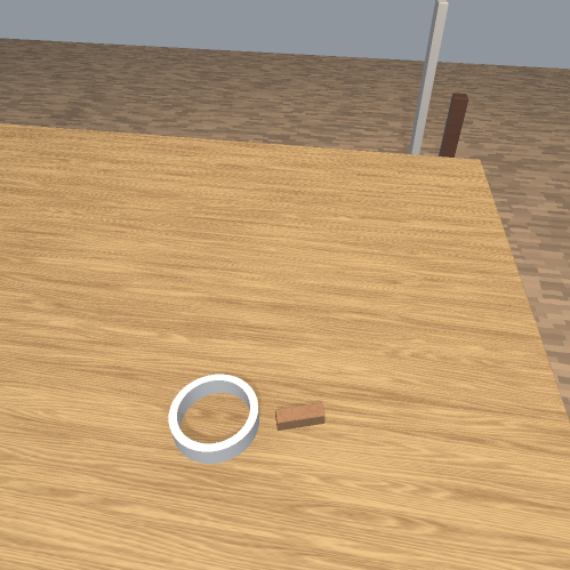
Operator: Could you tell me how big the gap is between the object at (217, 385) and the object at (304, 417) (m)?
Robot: About 0.018 meters
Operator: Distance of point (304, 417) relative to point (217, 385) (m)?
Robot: About 0.106 meters
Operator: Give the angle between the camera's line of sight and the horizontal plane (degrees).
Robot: About 41 deg
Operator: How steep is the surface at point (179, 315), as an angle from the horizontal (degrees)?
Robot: About 0 deg
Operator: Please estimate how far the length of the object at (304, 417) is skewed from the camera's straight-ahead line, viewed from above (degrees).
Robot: About 82 deg
